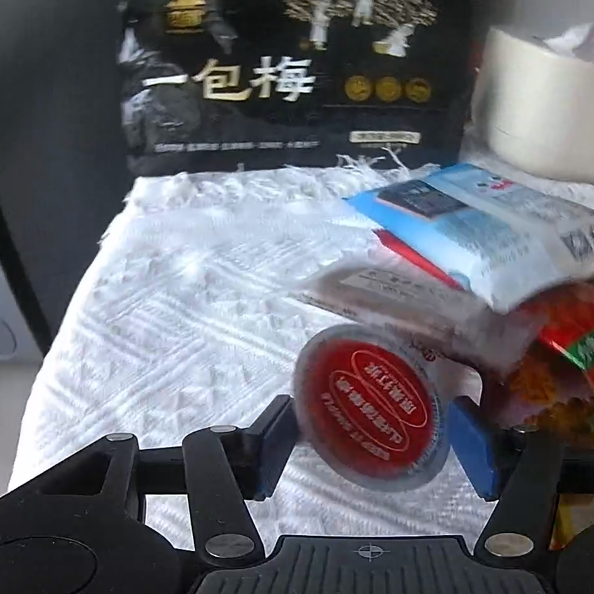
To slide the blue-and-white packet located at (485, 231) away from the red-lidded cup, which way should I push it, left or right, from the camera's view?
Right.
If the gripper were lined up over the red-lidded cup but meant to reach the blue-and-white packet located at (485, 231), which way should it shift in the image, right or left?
Right.
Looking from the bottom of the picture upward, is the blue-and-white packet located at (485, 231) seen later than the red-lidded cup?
Yes.
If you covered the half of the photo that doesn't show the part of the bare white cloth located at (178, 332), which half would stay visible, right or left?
Left.
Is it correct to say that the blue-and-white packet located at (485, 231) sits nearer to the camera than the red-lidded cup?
No.
